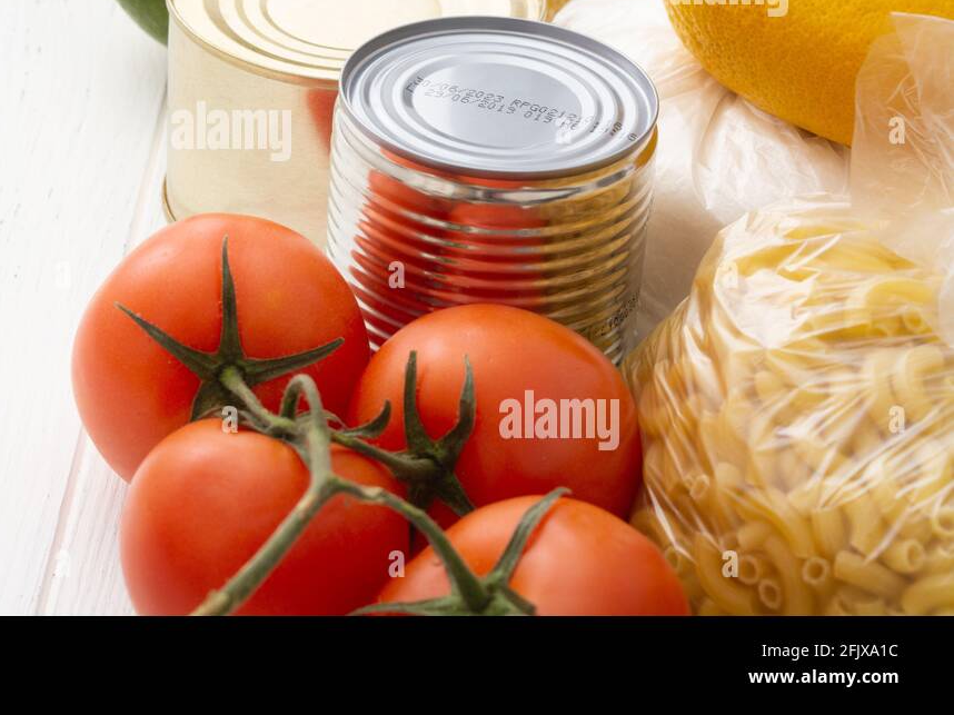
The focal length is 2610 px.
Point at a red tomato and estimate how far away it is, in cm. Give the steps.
Position in the image: (557, 564)
Edges: (420, 552), (675, 575)
Span in the image = sqrt((675 - 420)^2 + (575 - 552)^2) = 256 px
Physical span: about 4.8 cm
Depth = focal length * physical span / span in the image = 2610 * 4.8 / 256 = 48.9 cm
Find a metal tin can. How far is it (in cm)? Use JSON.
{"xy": [304, 40], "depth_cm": 62.9}
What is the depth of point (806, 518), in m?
0.516
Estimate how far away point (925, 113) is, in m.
0.545
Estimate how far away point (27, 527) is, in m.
0.583
